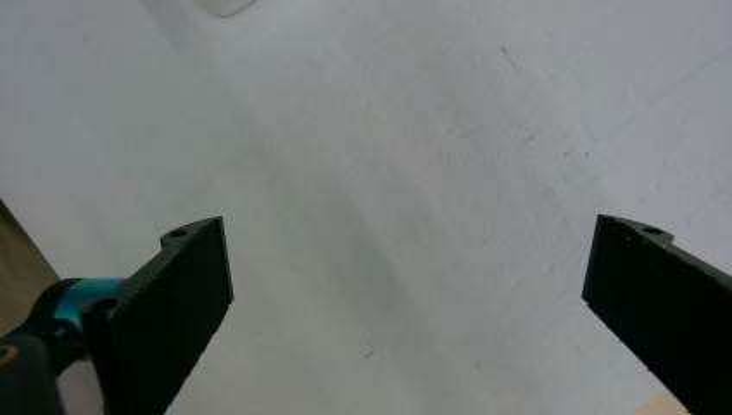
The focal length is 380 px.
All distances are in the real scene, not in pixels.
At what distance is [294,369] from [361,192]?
9.0 centimetres

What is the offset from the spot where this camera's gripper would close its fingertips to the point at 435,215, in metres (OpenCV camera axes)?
(0.025, -0.003, 0.068)

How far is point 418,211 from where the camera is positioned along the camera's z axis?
0.18 m

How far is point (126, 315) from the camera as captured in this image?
2.37 inches

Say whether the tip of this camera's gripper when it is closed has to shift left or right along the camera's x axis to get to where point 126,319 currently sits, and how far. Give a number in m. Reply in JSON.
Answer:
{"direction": "left", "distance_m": 0.047}

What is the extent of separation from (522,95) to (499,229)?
66 mm

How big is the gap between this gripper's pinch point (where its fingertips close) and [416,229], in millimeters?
70

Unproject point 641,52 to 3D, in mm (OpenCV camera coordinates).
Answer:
(136, -76, 183)

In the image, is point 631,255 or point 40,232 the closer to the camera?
point 631,255

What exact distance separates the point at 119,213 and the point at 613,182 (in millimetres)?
239

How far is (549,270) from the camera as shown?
18.2cm

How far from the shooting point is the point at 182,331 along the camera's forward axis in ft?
0.25

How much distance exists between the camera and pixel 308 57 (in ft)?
0.59

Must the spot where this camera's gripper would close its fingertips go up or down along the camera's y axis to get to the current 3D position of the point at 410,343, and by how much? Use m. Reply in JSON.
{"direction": "down", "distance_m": 0.059}

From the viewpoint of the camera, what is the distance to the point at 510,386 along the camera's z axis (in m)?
0.18

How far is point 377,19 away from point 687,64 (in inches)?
6.08

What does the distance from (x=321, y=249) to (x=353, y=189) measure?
32mm

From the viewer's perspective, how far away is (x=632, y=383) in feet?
0.60

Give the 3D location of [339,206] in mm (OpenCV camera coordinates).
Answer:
(-12, 0, 180)

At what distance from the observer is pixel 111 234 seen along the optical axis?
0.18 m

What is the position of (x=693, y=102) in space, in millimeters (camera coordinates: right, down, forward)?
(161, -51, 183)

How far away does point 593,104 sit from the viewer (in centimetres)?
18.2

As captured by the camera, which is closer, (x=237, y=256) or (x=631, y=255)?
(x=631, y=255)

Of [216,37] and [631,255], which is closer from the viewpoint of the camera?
[631,255]

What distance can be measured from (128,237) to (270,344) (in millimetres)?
84
